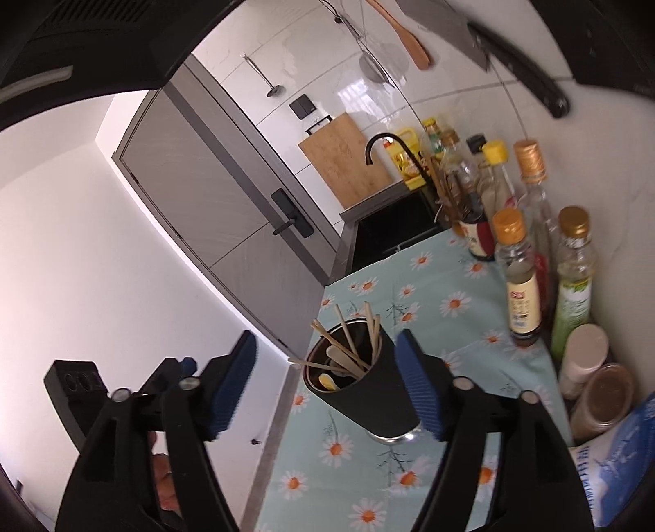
**Question:** Estimate the distance between the camera and the spot at pixel (x=285, y=154). No need to be exact. Spell it out.
**Answer:** one hundred four centimetres

**Question:** Estimate the distance between the camera and the spot at pixel (x=157, y=224). No need to be exact. Spell it out.
**Answer:** one hundred thirty-nine centimetres

**Question:** Estimate the distance between the camera and the spot at pixel (x=327, y=124). No need to be exact. Spell it out.
**Answer:** ninety-one centimetres

**Question:** Estimate the distance between the camera and the spot at pixel (x=277, y=156). No need to be exact. Spell it out.
**Answer:** one hundred six centimetres

**Question:** Estimate the distance between the camera and the spot at pixel (x=147, y=183). No need to be exact. Spell it out.
**Answer:** one hundred twenty-three centimetres

**Question:** Estimate the distance between the camera and the spot at pixel (x=390, y=325). No need to be exact. Spell it out.
**Answer:** forty-nine centimetres

